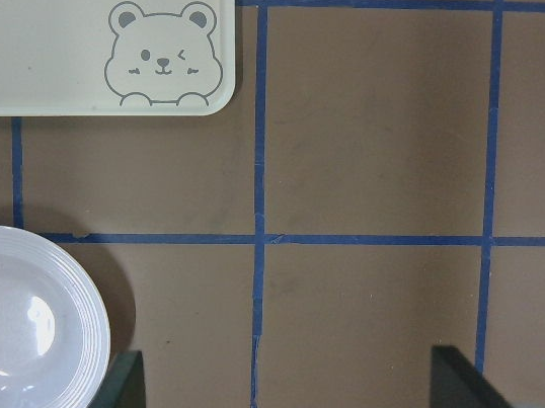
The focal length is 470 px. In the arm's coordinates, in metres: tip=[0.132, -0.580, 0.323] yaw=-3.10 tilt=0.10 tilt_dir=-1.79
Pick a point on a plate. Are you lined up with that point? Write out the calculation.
Plate: at (4, 330)
Going straight down, the gripper lands at: (254, 239)
Error right in the picture ≈ -0.259 m
Error up in the picture ≈ -0.086 m
Picture right, in the arm's axes = (cos(yaw), sin(yaw)) = (cos(-3.10), sin(-3.10)) = (-0.999, -0.042)
Picture up, in the arm's axes = (-sin(yaw), cos(yaw)) = (0.042, -0.999)
Move = error right * picture right + error up * picture up = -0.259 * (-0.999, -0.042) + (-0.086) * (0.042, -0.999) = (0.255, 0.097) m
Target = tip + move = (0.132, -0.580) + (0.255, 0.097) = (0.387, -0.483) m
Distance to move = sqrt(0.255^2 + 0.097^2) = 0.273 m
Lined up (within 0.02 m)? 0.273 >= 0.02, so no
